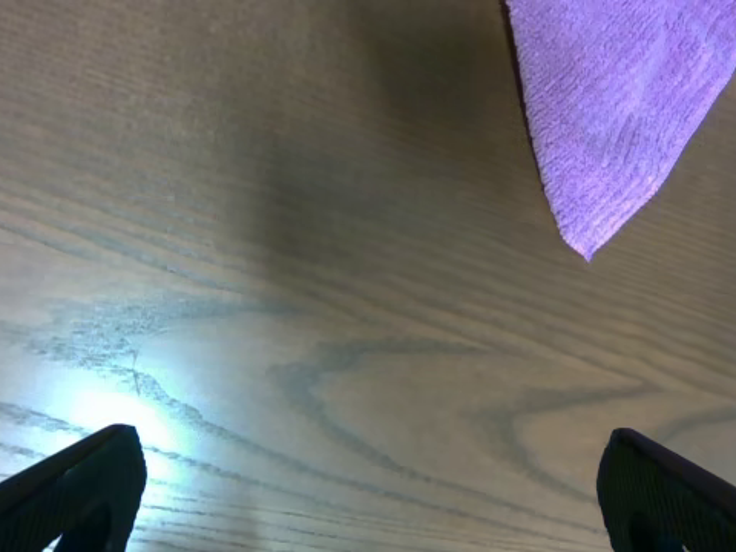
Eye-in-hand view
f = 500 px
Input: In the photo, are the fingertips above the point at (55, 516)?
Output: Yes.
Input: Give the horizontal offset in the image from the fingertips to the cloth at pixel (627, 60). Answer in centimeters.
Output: That's 14.6 centimeters to the right.
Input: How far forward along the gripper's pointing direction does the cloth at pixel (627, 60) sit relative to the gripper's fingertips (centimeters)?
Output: Around 23.1 centimeters forward.
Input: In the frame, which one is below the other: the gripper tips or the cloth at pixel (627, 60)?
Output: The gripper tips appear below the cloth at pixel (627, 60) in the frame.
